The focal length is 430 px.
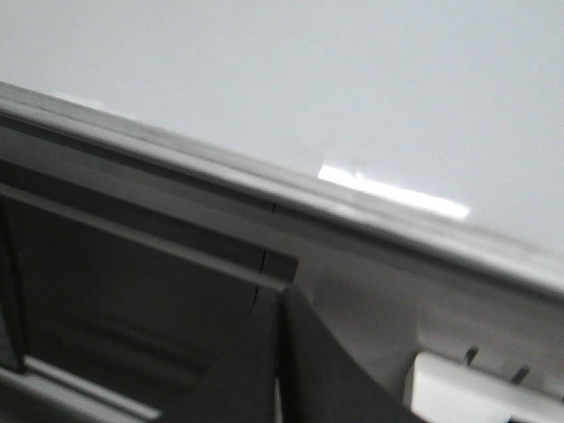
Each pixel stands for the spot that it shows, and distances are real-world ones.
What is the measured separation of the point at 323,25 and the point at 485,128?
0.375 feet

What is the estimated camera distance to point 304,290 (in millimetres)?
354

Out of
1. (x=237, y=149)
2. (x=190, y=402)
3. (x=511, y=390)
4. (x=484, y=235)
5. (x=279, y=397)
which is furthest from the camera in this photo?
(x=511, y=390)

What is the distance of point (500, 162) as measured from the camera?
25.0cm

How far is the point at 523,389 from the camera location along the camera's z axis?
0.345 metres

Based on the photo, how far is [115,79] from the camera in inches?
11.41

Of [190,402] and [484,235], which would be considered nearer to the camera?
[190,402]

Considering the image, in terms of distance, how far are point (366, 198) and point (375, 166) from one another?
2.1 centimetres

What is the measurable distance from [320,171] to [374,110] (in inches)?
1.94

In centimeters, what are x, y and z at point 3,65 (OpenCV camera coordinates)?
(-19.6, -9.5, 30.2)

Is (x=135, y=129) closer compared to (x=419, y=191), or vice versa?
(x=419, y=191)

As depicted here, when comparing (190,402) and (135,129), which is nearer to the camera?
(190,402)

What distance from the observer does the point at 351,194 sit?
0.865 feet

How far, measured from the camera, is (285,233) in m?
0.298

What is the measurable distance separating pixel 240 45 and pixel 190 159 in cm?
7.9

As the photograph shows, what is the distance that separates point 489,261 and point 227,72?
7.67 inches

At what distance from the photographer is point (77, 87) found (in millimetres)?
294

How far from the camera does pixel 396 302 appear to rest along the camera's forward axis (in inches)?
12.97

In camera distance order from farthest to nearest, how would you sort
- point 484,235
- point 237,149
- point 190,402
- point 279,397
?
1. point 237,149
2. point 484,235
3. point 279,397
4. point 190,402

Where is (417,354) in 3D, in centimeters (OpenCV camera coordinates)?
(10.8, 12.5, 35.6)

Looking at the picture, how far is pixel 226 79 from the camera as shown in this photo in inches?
10.93

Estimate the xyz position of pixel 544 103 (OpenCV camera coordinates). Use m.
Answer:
(0.146, -0.056, 0.246)

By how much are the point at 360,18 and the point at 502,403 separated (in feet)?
1.006
